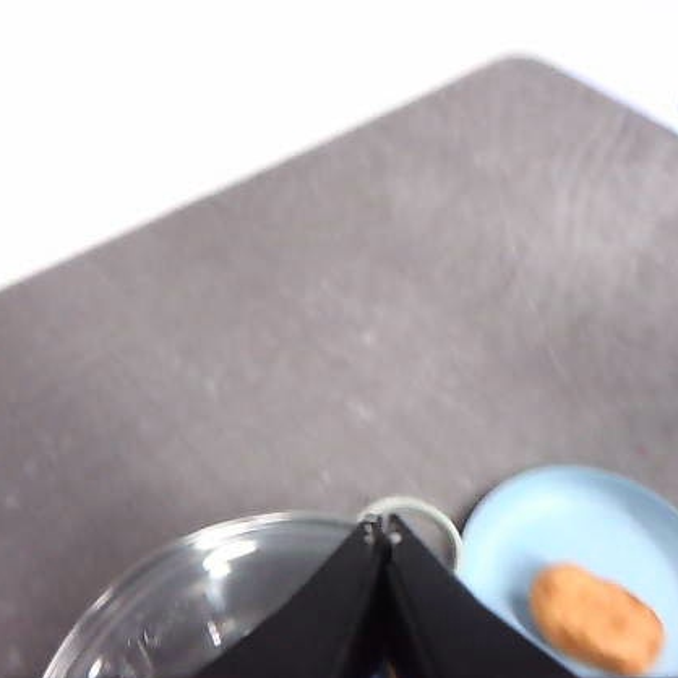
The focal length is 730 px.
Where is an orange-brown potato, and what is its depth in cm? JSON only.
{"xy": [596, 617], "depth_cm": 49.0}
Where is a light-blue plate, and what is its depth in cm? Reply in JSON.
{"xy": [662, 537], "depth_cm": 58.1}
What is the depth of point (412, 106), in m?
0.98
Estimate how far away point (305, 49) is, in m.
0.81
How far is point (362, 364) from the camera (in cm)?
69.4
